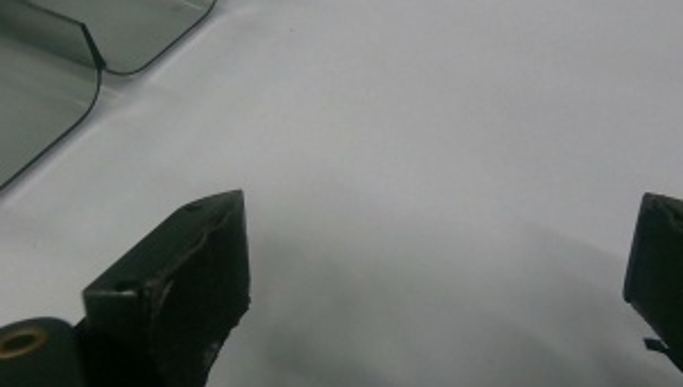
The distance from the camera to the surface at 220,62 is 17 cm.
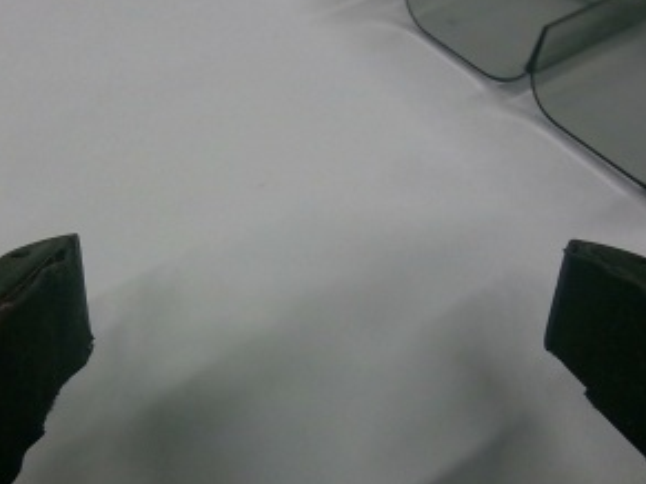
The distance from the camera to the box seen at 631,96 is 16 cm.
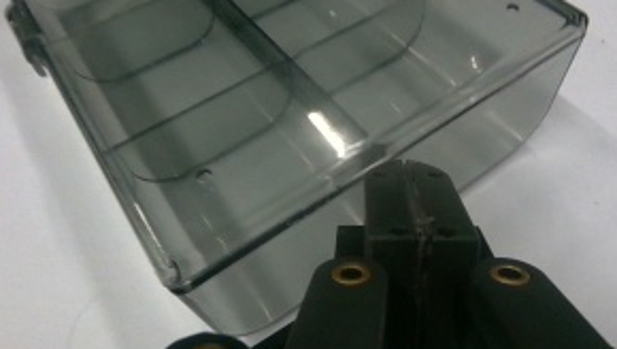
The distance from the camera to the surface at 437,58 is 18 cm.
